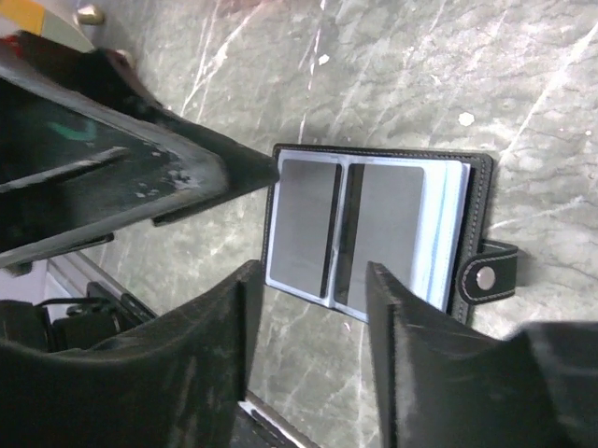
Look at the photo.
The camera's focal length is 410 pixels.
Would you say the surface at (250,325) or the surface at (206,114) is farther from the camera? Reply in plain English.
In terms of distance to the camera, between the surface at (250,325) and the surface at (206,114) the larger belongs to the surface at (206,114).
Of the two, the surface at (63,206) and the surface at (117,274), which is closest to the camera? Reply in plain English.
Looking at the surface at (63,206) and the surface at (117,274), the camera sits closer to the surface at (63,206).
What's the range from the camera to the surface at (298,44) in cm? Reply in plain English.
Along the camera's viewing axis, the surface at (298,44) is 28.7 centimeters out.
